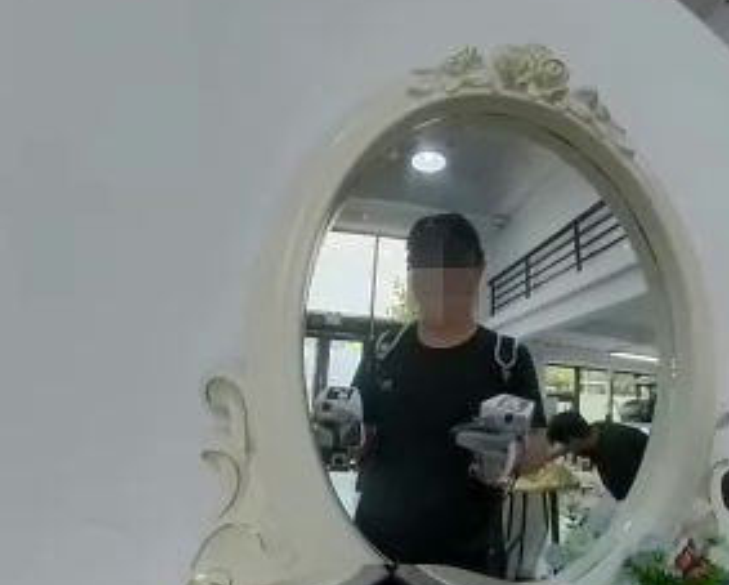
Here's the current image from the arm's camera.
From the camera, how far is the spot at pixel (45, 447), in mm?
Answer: approximately 330 mm
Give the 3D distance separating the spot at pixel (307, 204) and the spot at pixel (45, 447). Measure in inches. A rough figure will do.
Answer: approximately 15 in
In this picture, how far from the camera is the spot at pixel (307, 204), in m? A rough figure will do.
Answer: approximately 0.38 m
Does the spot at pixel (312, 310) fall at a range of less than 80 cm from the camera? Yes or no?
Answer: yes
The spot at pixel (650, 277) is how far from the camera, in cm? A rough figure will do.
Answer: approximately 45 cm
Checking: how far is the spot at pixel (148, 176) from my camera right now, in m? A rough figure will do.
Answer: approximately 0.42 m
